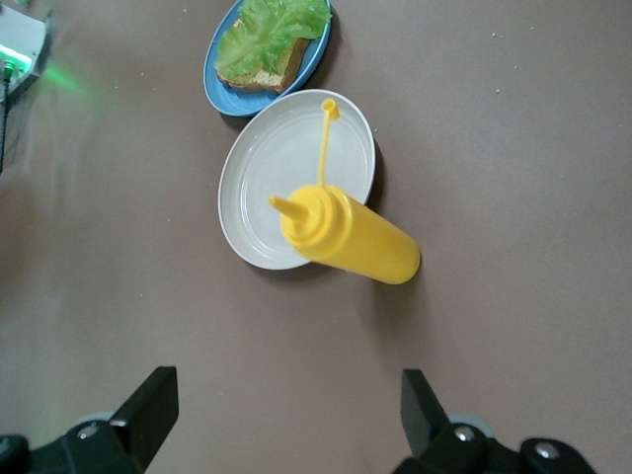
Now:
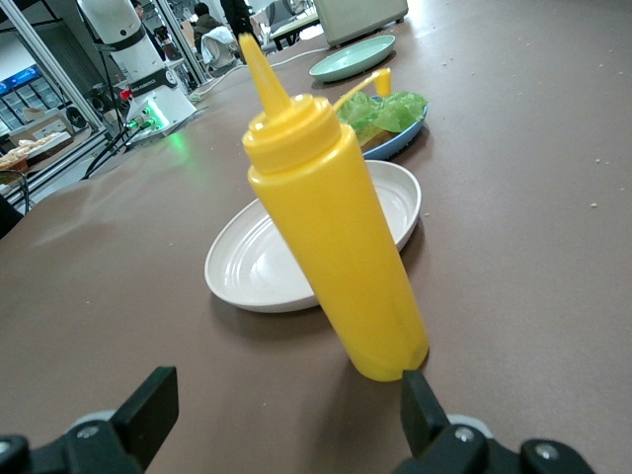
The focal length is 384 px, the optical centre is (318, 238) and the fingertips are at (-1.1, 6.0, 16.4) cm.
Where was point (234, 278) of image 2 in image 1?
[249, 232]
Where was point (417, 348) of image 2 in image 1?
[413, 261]
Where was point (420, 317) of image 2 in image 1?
[411, 241]
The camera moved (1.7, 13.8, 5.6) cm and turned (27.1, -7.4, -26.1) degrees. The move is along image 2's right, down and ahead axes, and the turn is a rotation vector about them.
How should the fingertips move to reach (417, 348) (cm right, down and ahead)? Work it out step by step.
In image 1: (413, 261)
Lens distortion: small
Corrected for the turn = (413, 261) rotated by (-27.1, 7.4, 26.1) degrees = (418, 530)
Parallax in y = 530 - 348 = 182 px
Pixels from centre = 530 - 238 = 292 px
Depth = (focal length · move down - pixels from centre · move ahead) / parallax = (384 · 13.8 - 292 · 5.6) / 182 = (5299.2 - 1635.2) / 182 = 3664 / 182 = 20.1 cm
Right of the camera = (x - centre x) · depth / focal length = (417 - 318) · 20.1 / 384 = 5.2 cm
Down from the camera = (y - centre y) · depth / focal length = (348 - 238) · 20.1 / 384 = 5.8 cm
From the fingertips = (right, down, depth) - fingertips = (5.2, 5.8, 20.1) - (-1.1, 6.0, 16.4) = (6.3, -0.2, 3.7) cm
If I closed now, would that point be between the fingertips? no
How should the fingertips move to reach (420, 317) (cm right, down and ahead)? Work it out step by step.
In image 1: (411, 241)
Lens distortion: small
Corrected for the turn = (411, 241) rotated by (-27.1, 7.4, 26.1) degrees = (424, 502)
Parallax in y = 502 - 317 = 185 px
Pixels from centre = 502 - 238 = 264 px
Depth = (focal length · move down - pixels from centre · move ahead) / parallax = (384 · 13.8 - 264 · 5.6) / 185 = (5299.2 - 1478.4) / 185 = 3820.8 / 185 = 20.7 cm
Right of the camera = (x - centre x) · depth / focal length = (420 - 318) · 20.7 / 384 = 5.5 cm
Down from the camera = (y - centre y) · depth / focal length = (317 - 238) · 20.7 / 384 = 4.3 cm
From the fingertips = (right, down, depth) - fingertips = (5.5, 4.3, 20.7) - (-1.1, 6.0, 16.4) = (6.6, -1.7, 4.3) cm
If I closed now, would that point be between the fingertips? no
